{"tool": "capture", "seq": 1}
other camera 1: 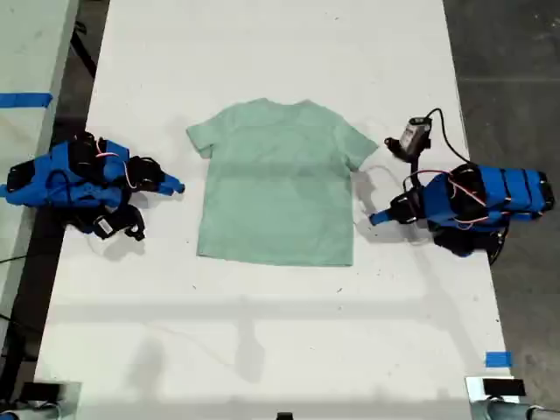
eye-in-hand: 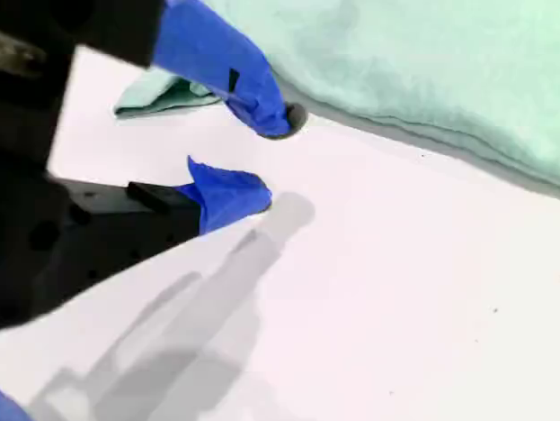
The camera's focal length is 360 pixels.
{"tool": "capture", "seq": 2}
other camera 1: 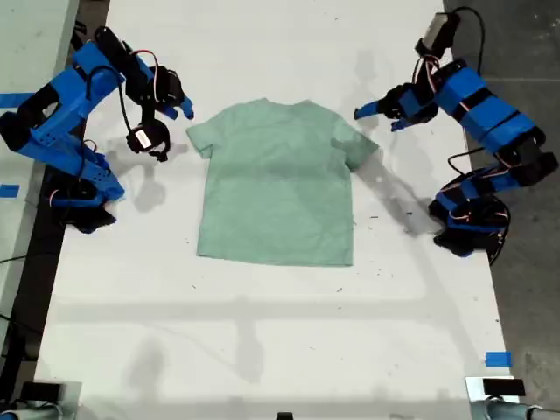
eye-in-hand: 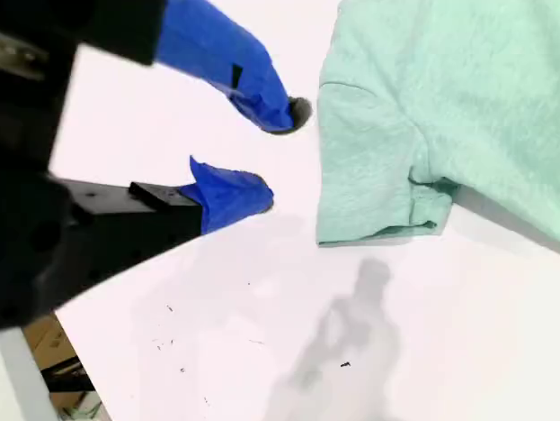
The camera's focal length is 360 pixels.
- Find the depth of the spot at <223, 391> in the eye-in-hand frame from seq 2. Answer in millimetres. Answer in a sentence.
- Relative to the camera, the spot at <223, 391> in the eye-in-hand frame from seq 2 sits at a depth of 203 millimeters.
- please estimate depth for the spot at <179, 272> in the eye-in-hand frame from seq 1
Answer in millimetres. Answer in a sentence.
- The distance between the lens and the spot at <179, 272> in the eye-in-hand frame from seq 1 is 163 millimeters.
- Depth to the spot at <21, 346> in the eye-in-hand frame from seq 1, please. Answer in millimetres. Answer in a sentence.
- The z-distance from the camera to the spot at <21, 346> in the eye-in-hand frame from seq 1 is 172 millimeters.
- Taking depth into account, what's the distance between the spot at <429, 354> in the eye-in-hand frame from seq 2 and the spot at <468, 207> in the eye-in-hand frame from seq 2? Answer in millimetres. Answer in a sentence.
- Between the spot at <429, 354> in the eye-in-hand frame from seq 2 and the spot at <468, 207> in the eye-in-hand frame from seq 2, the distance is 64 millimeters.
